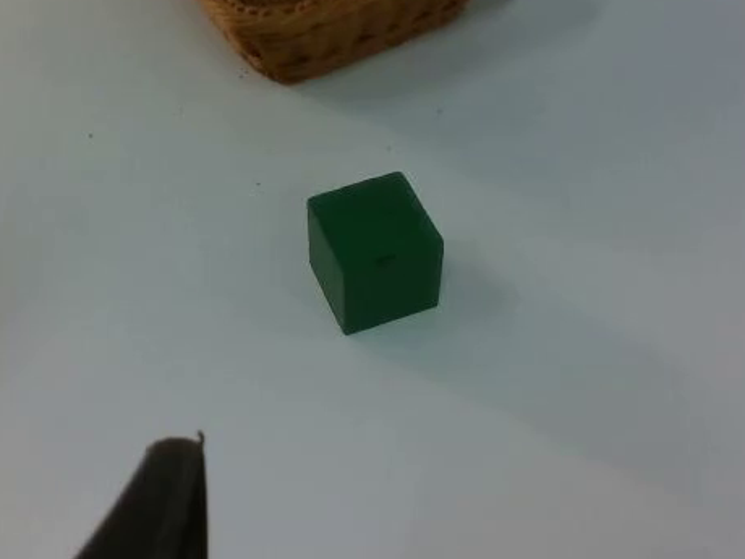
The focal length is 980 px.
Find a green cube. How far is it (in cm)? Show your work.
Position in the image: (376, 245)
Opposite edges: (355, 184), (398, 317)
Size in the image = sqrt((398 - 355)**2 + (317 - 184)**2) = 140 px
Real size ~ 6.6 cm
Distance = focal length * real size / size in the image = 980 * 6.6 / 140 = 46.2 cm
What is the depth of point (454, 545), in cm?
39.9
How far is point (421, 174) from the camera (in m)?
0.533
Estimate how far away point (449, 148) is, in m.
0.545
